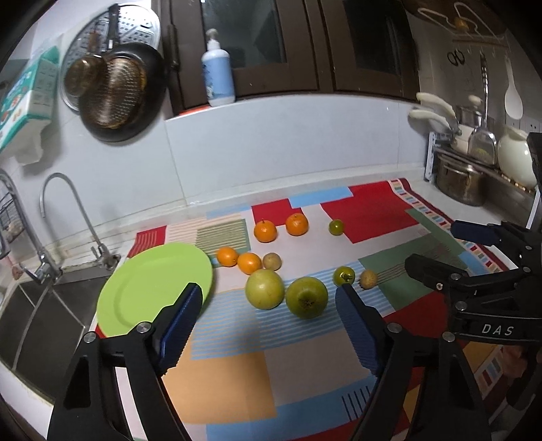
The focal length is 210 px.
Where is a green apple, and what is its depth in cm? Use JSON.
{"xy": [307, 293], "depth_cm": 21.8}
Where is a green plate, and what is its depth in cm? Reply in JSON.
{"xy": [151, 281], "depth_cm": 31.2}
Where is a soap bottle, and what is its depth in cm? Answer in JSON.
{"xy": [215, 60], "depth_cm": 31.0}
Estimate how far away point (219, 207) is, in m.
0.467
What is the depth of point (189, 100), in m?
0.397
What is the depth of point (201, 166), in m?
0.425
